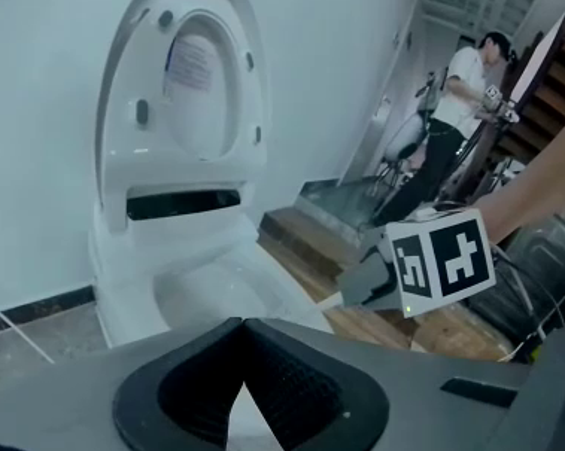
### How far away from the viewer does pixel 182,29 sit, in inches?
12.9 in

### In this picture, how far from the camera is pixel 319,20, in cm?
75.2 cm

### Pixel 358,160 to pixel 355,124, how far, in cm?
72.4 cm

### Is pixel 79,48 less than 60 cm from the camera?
yes

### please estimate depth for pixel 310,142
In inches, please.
51.2 in

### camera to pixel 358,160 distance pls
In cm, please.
244.6 cm

